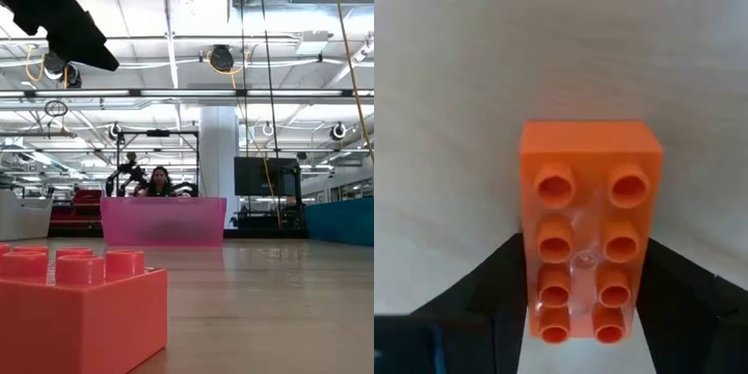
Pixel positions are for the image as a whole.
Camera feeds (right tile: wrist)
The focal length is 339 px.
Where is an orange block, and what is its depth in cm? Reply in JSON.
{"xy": [587, 225], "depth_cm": 8.1}
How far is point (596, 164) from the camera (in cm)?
7.3
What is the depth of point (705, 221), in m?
0.10
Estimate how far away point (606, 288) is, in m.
0.09
